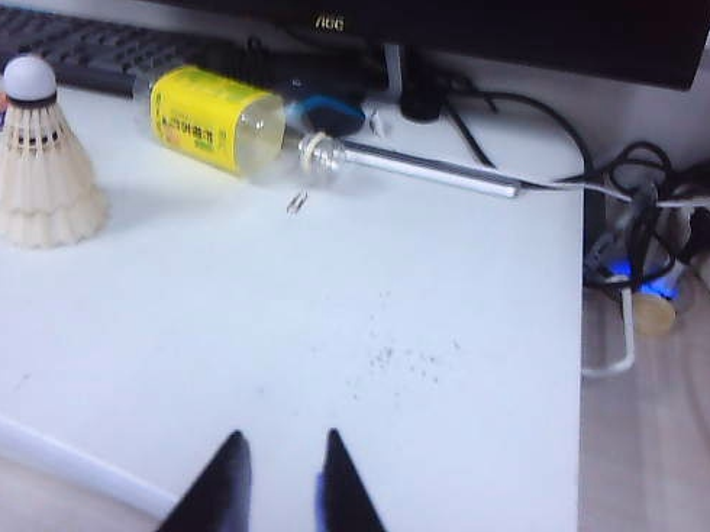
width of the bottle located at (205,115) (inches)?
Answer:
2.5 inches
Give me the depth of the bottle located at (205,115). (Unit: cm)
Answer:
47.6 centimeters
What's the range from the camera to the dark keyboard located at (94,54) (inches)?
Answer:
24.3 inches
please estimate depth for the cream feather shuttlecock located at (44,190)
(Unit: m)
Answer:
0.390 meters
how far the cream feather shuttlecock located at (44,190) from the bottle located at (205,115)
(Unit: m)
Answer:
0.126 meters
